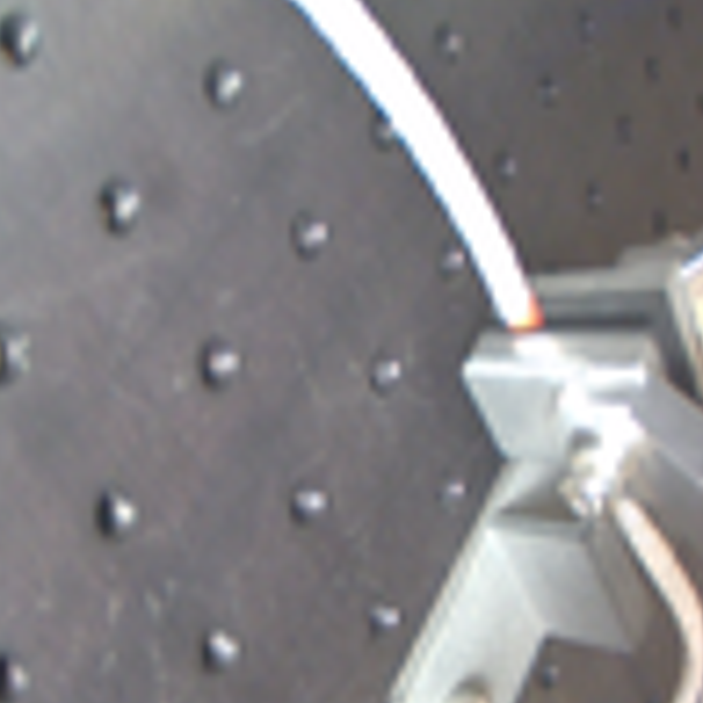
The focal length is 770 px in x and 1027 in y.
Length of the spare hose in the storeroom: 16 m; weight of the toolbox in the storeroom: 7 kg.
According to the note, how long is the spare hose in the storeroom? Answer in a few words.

16 m

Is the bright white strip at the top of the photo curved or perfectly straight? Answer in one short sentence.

The white strip is curved.

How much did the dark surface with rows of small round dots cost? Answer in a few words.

Can't tell from the photo.

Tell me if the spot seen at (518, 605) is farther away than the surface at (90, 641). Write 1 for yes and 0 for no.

1

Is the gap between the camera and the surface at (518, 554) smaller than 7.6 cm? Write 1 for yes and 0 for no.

0

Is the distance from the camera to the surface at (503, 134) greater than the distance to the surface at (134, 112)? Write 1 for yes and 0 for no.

1

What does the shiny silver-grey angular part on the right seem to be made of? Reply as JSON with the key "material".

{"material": "metal"}

